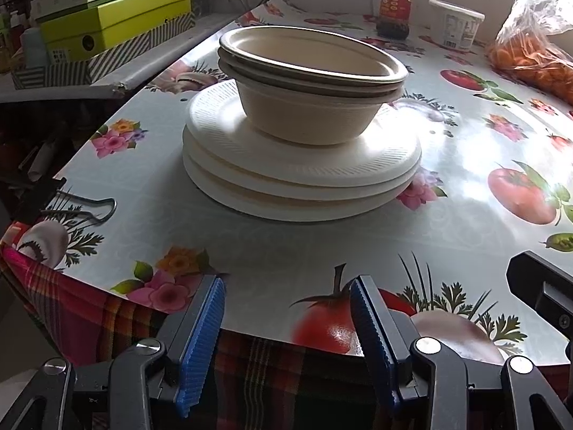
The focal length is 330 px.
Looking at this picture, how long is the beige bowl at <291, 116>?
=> 8.5 centimetres.
